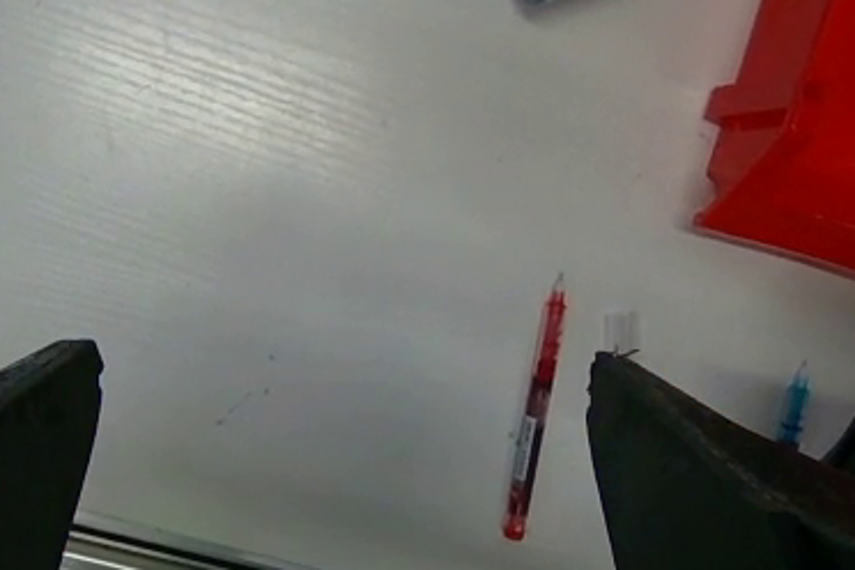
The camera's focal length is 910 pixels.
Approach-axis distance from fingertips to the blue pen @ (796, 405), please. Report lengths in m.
0.138 metres
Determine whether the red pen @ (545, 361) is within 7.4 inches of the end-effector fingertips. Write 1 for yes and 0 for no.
0
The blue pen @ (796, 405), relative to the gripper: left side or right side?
right
